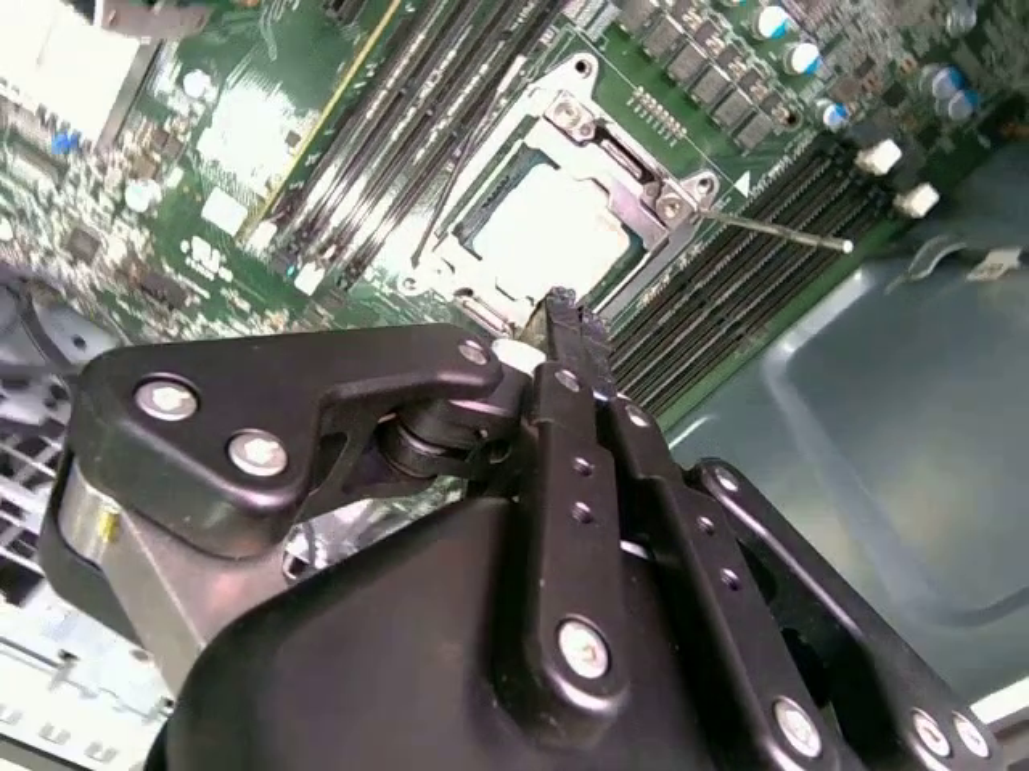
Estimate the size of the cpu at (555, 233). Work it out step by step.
Physical span ≈ 4.7 cm
Edge pixels: (497, 282), (603, 194)
Apparent span = √((603 − 497)² + (282 − 194)²) = 138 px
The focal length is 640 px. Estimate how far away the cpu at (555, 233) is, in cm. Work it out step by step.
Depth = focal length × physical span ÷ apparent span = 640 × 4.7 ÷ 138 = 21.8 cm
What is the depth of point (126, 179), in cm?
22.1
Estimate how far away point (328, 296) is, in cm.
23.2
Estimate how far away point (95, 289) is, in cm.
24.3
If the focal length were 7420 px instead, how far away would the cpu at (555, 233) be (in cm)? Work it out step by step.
Depth = focal length × physical span ÷ apparent span = 7420 × 4.7 ÷ 138 = 252.7 cm
